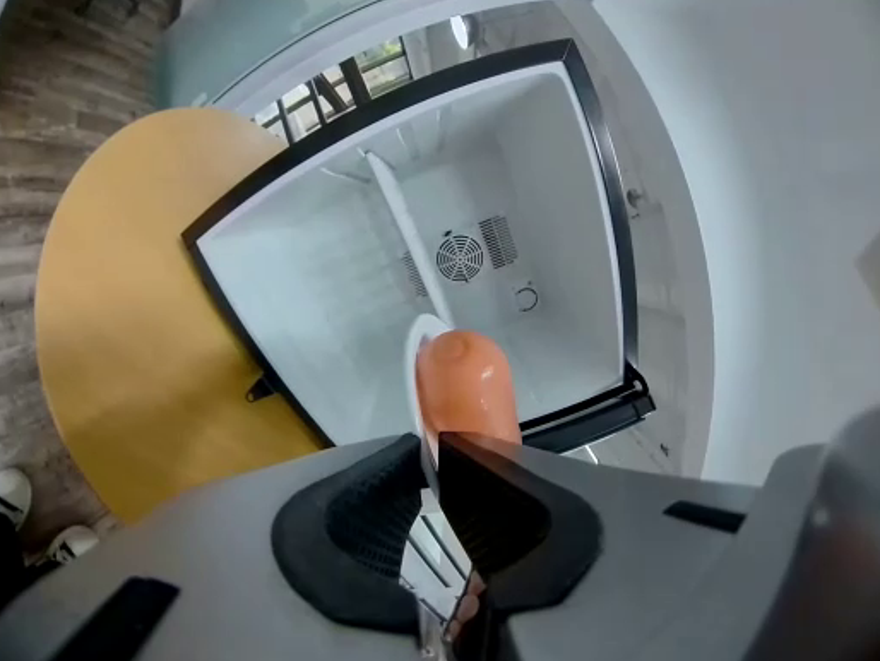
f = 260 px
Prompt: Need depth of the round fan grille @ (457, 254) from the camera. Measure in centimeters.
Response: 43.2 cm

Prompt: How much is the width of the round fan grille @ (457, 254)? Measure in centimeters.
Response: 7.6 cm

